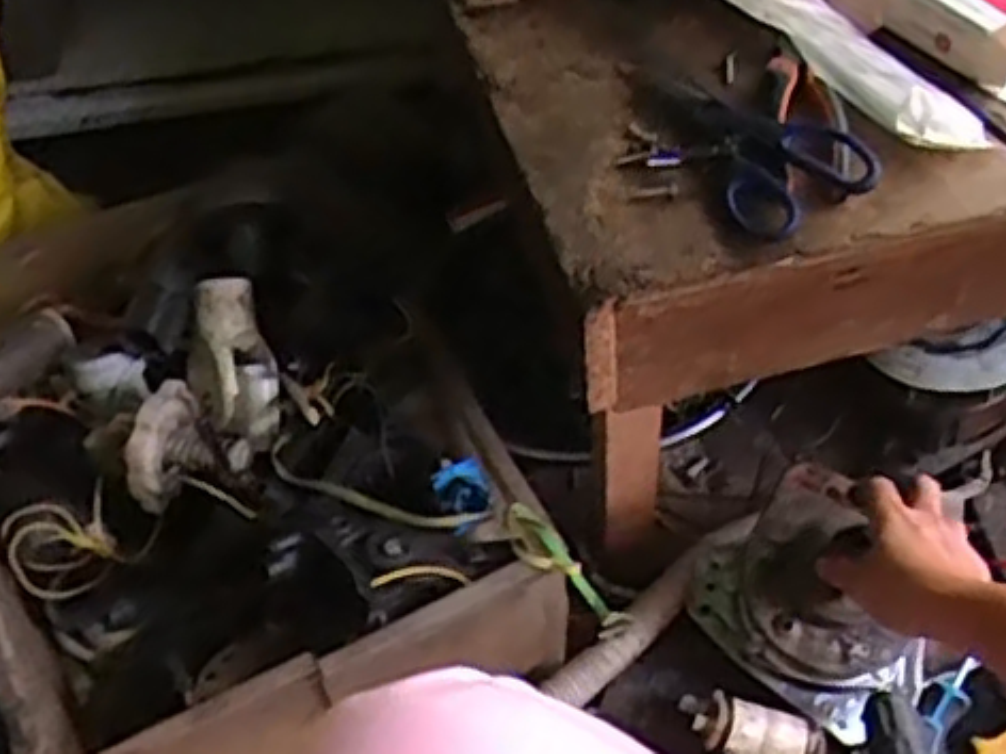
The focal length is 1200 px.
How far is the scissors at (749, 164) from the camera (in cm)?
74.3
